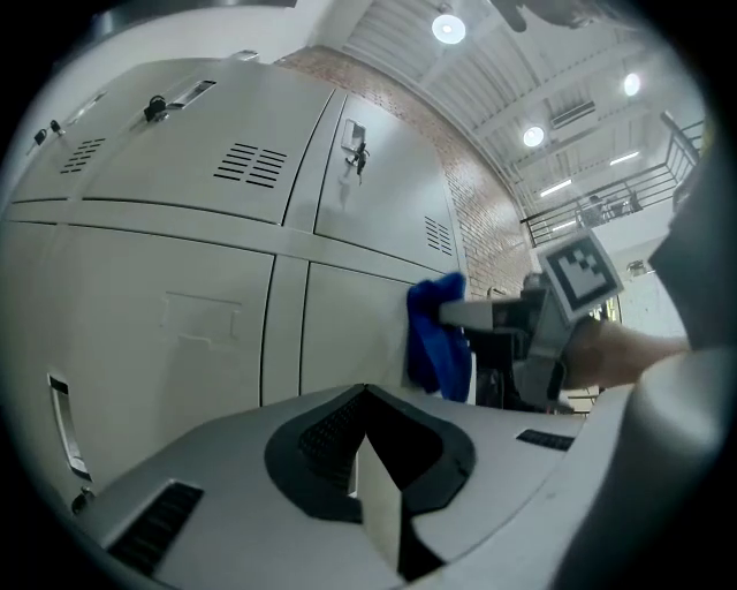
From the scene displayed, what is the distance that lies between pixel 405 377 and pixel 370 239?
165 mm

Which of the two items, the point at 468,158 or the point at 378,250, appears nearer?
the point at 378,250

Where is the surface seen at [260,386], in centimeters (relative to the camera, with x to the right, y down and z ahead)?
(-8.3, 7.1, 11.2)

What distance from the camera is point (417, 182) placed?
290 mm

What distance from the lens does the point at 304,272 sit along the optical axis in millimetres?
150

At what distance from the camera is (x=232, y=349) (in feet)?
0.352

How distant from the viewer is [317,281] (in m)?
0.155

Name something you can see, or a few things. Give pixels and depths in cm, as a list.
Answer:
- cloth [439, 337]: 18.6 cm
- door [344, 323]: 16.0 cm

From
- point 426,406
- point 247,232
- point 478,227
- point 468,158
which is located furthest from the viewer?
point 468,158

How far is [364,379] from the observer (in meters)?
0.159

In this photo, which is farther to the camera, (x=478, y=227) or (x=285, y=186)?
(x=478, y=227)

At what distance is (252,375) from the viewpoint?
111mm

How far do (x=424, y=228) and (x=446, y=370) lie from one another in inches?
8.26

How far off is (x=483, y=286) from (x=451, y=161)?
1534 mm

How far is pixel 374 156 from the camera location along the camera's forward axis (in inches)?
9.58

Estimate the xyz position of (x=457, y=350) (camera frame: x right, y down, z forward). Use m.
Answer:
(0.102, 0.064, 0.182)

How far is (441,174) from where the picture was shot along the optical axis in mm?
364

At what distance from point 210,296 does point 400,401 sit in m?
0.149
